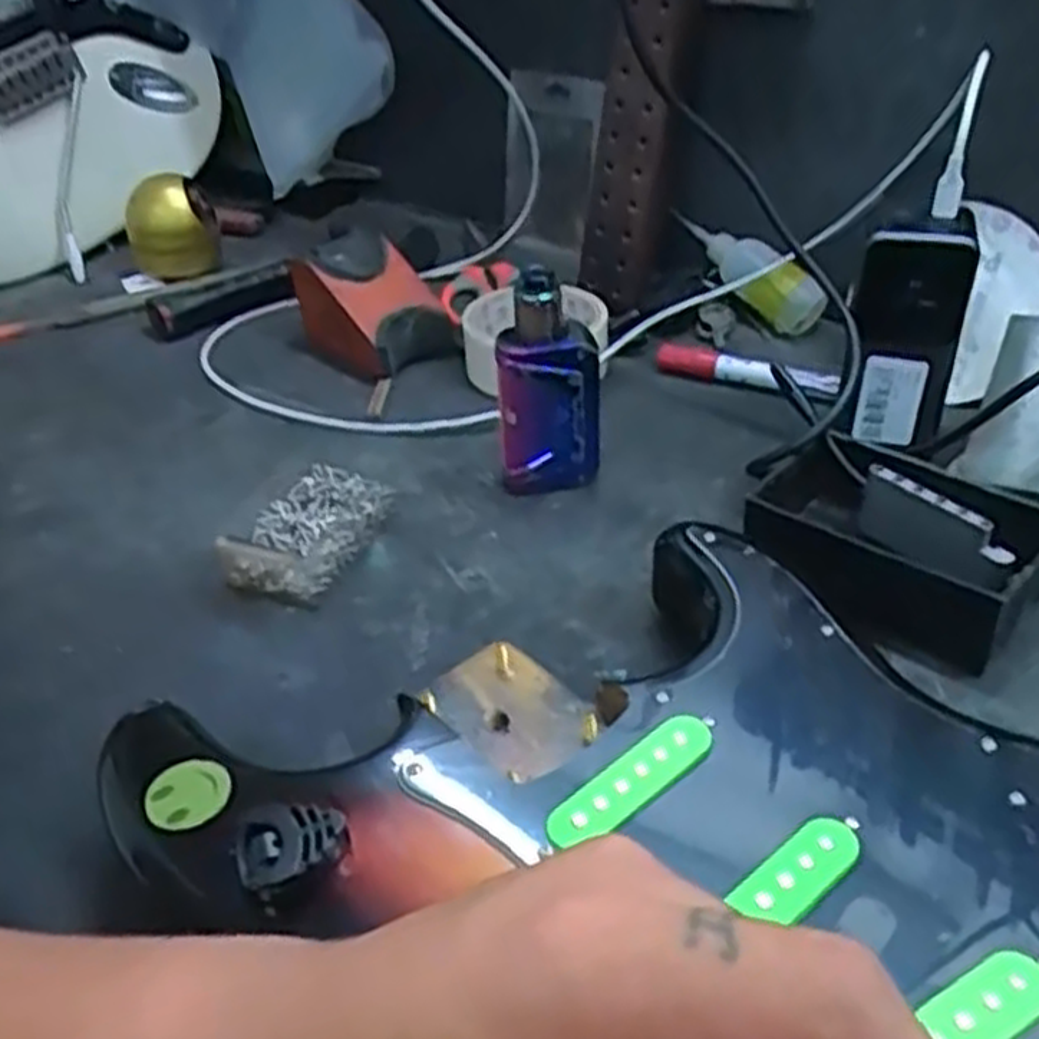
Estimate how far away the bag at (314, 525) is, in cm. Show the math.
Edge pixels: (238, 588), (379, 482)
Real size across the line of sight ≈ 9.0 cm
Size in pixels = √((379 - 238)² + (588 - 482)²) = 176 px
Focal length ≈ 1030 px
Depth = focal length · real size / size in pixels = 1030 · 9.0 / 176 = 52.7 cm
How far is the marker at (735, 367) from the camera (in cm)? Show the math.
Edge pixels: (655, 354), (837, 391)
Real size across the line of sight ≈ 11.8 cm
Size in pixels = √((837 - 655)² + (391 - 354)²) = 186 px
Depth = focal length · real size / size in pixels = 1030 · 11.8 / 186 = 65.3 cm
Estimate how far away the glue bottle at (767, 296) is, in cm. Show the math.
Edge pixels: (675, 212), (806, 332)
Real size across the line of sight ≈ 12.3 cm
Size in pixels = √((806 - 675)² + (332 - 212)²) = 178 px
Depth = focal length · real size / size in pixels = 1030 · 12.3 / 178 = 71.2 cm
